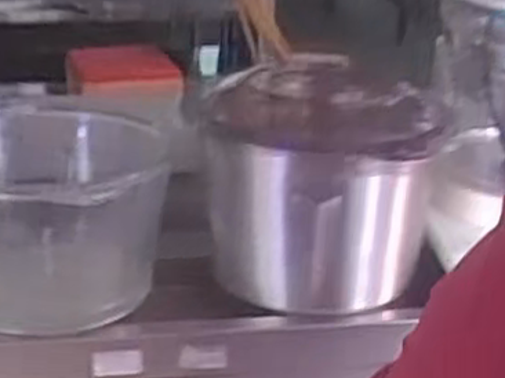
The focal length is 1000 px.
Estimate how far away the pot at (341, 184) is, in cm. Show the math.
Endpoints: (325, 53), (325, 314)
Physical size ≈ 18.5 cm
Apparent size = 314 - 53 = 261 px
Depth = focal length × physical size / apparent size = 1000 × 18.5 / 261 = 70.9 cm
